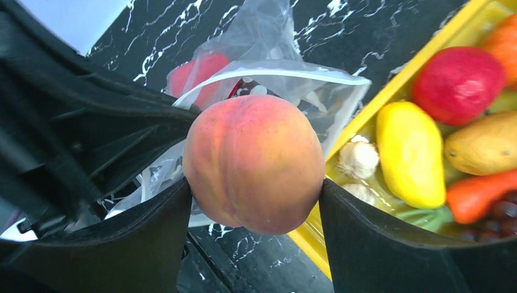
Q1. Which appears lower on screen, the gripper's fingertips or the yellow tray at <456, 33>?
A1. the gripper's fingertips

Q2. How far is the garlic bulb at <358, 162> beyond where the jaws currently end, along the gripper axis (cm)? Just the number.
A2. 9.5

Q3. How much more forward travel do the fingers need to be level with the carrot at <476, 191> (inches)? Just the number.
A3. 2.2

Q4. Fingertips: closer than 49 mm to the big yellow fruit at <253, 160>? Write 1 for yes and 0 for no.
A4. 1

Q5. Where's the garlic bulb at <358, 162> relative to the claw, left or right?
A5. right

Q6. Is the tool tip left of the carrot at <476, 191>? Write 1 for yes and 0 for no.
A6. 1

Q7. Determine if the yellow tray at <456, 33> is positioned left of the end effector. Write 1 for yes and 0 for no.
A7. 0

